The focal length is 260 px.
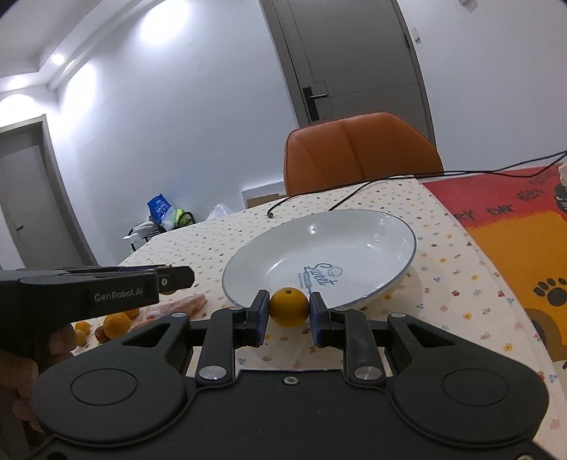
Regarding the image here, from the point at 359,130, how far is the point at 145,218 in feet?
6.747

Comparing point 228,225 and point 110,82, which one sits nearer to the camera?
point 228,225

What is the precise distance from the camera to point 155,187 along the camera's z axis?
1.977 metres

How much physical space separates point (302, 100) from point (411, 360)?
1.737 meters

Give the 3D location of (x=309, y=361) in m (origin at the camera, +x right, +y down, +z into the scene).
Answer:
(0.014, 0.100, 0.190)

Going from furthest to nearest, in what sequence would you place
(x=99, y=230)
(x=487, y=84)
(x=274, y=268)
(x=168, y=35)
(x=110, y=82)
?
(x=99, y=230), (x=110, y=82), (x=168, y=35), (x=487, y=84), (x=274, y=268)

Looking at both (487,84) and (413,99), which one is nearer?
(487,84)

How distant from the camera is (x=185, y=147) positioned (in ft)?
5.904

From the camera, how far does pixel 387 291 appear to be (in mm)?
239

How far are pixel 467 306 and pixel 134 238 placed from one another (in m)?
2.264

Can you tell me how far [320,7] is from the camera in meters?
1.249

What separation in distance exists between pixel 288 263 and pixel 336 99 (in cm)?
150.9

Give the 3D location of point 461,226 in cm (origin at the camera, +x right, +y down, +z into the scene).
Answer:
(21.7, -1.0, 28.9)

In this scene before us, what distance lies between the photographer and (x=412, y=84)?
4.521ft

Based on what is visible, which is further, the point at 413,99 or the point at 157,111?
the point at 157,111

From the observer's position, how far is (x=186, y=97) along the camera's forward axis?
5.374 feet

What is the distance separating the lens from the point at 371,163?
28.59 inches

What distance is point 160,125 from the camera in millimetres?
1753

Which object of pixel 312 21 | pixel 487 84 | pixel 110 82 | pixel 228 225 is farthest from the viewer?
pixel 110 82

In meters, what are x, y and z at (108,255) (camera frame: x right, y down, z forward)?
(-2.013, 0.236, 2.415)

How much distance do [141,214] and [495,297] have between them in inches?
97.22

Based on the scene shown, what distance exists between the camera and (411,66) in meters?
1.326

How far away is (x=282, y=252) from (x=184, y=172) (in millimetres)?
1807
